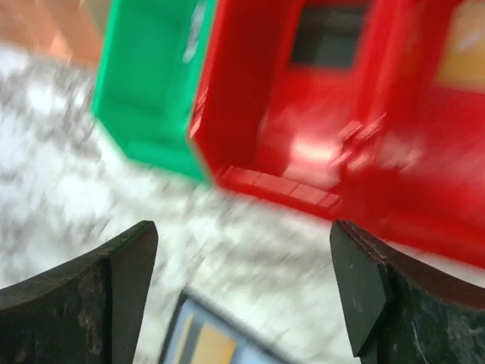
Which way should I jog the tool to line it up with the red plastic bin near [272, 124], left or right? right
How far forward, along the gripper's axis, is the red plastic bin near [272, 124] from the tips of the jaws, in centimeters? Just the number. 15.3
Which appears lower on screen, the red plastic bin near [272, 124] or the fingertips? the fingertips
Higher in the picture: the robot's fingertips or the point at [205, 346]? the robot's fingertips
